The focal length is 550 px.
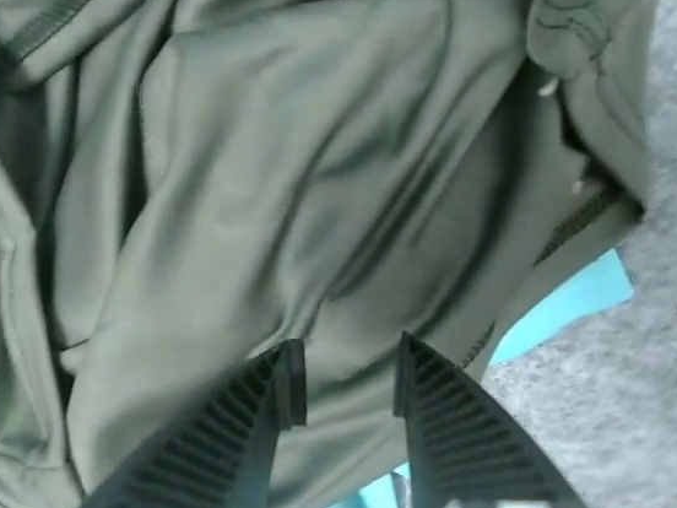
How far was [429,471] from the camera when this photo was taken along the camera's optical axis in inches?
3.49

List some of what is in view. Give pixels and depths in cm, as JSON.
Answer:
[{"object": "olive shirt", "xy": [252, 174], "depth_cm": 12.9}]

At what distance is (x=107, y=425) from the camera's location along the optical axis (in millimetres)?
144

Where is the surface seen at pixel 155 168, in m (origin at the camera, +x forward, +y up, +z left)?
(0.135, 0.021, 0.044)

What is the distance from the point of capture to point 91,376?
0.140m

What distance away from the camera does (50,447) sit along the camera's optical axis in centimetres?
14.6

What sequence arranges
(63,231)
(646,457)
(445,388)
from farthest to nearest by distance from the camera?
(646,457)
(63,231)
(445,388)

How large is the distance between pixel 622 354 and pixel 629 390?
1.5 centimetres

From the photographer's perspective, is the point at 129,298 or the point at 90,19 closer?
the point at 129,298

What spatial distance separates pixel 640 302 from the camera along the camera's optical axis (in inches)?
7.33

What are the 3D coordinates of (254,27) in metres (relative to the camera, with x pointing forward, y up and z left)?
(0.127, 0.052, 0.019)

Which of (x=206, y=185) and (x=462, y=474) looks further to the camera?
(x=206, y=185)

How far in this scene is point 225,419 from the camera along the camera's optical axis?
100mm

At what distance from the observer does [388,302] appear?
14.2cm

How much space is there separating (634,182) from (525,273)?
0.165 feet

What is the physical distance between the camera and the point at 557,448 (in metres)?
0.201

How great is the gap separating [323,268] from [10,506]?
0.445ft

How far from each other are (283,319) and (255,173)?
0.041m
